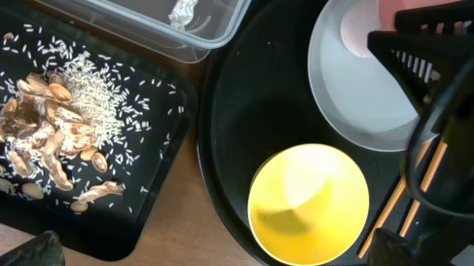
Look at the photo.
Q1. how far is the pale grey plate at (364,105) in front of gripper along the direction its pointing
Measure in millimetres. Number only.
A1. 253

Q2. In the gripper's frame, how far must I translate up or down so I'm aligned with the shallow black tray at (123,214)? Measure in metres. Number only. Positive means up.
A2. -0.145

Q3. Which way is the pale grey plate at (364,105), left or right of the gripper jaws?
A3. right

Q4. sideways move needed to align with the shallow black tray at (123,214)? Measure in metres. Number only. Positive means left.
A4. 0.099

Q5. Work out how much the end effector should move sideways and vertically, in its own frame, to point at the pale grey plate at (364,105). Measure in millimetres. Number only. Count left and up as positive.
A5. [-158, -50]

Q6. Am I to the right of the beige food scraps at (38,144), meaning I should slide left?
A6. yes

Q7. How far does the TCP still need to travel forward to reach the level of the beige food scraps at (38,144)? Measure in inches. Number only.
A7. 7.8

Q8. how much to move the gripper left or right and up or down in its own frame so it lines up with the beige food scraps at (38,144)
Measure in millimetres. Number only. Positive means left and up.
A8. [174, -69]

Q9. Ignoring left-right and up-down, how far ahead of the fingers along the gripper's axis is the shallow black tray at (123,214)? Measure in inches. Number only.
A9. 7.3

